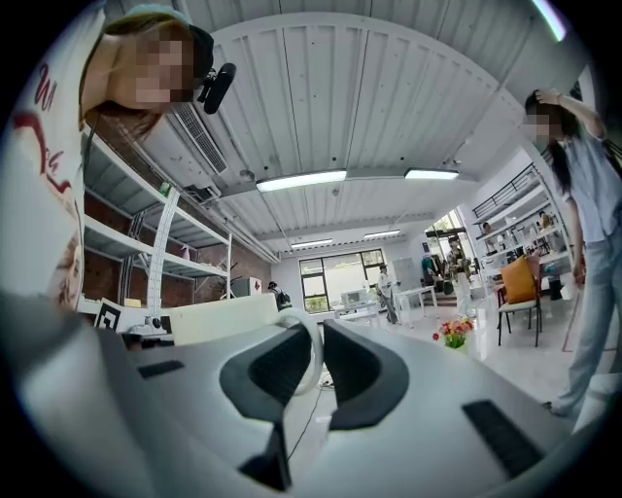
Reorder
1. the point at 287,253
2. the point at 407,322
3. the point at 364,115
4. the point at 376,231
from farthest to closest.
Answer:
the point at 287,253 > the point at 376,231 > the point at 407,322 > the point at 364,115

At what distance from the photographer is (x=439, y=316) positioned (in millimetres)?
2684

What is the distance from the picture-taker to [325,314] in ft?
15.714

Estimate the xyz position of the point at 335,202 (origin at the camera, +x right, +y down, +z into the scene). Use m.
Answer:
(0.438, -0.998, 3.141)

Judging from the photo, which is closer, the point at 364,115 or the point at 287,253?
the point at 364,115

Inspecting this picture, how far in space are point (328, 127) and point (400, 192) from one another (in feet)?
7.497

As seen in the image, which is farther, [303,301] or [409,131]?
[303,301]

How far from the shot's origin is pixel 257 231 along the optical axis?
3.829 meters

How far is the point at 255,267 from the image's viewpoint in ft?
13.769

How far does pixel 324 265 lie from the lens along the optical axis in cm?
525.6

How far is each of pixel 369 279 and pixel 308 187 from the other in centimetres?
396.5

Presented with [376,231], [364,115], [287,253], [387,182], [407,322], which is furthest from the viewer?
[287,253]

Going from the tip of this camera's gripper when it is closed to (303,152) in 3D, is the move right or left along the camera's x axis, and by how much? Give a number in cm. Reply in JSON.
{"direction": "left", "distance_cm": 16.7}

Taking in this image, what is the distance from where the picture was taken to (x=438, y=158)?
1959 mm

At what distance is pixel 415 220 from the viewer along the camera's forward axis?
4084mm

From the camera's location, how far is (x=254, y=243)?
3.650m

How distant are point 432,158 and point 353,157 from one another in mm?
1561

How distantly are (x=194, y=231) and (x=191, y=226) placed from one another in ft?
0.397

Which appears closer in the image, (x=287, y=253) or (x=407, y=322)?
(x=407, y=322)

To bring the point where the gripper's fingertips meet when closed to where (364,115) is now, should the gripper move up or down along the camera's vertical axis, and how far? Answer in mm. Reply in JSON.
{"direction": "up", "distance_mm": 1677}

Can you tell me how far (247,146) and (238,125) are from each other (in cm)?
30.7

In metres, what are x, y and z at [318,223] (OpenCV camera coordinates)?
(0.062, -0.666, 3.910)

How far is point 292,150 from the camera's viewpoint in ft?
5.872

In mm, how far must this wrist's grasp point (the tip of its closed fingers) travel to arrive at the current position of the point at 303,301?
5153

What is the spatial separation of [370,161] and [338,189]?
31.56 inches

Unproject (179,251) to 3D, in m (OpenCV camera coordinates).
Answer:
(-1.386, 0.037, 1.164)

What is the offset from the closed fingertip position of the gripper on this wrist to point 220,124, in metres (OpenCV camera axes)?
(-1.124, -1.504, 1.128)
